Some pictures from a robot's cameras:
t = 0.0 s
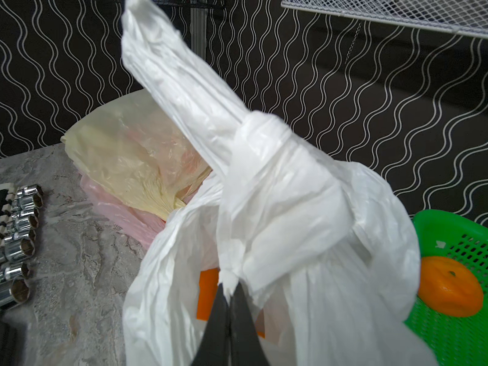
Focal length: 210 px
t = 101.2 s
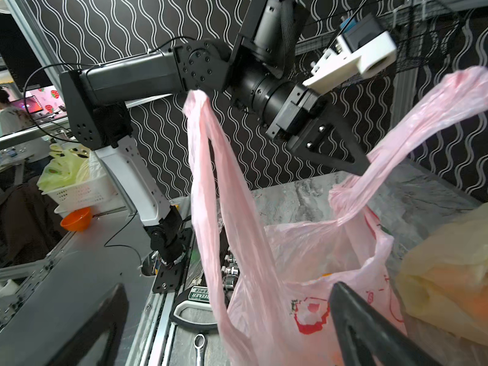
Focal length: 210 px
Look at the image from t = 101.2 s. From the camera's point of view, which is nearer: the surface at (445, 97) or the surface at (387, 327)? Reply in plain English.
The surface at (387, 327) is nearer the lens.

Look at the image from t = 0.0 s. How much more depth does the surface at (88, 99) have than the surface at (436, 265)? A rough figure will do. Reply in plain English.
That's about 21 cm.

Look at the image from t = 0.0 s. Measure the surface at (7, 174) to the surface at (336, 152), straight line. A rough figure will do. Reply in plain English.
roughly 74 cm

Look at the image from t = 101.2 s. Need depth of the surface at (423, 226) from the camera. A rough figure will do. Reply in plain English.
It's roughly 50 cm from the lens.

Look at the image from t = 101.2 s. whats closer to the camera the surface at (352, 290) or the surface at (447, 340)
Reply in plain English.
I'd say the surface at (352, 290).

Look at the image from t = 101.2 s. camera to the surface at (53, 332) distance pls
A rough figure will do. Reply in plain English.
Somewhere near 47 cm.

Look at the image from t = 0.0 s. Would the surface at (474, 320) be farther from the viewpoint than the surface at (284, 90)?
No.

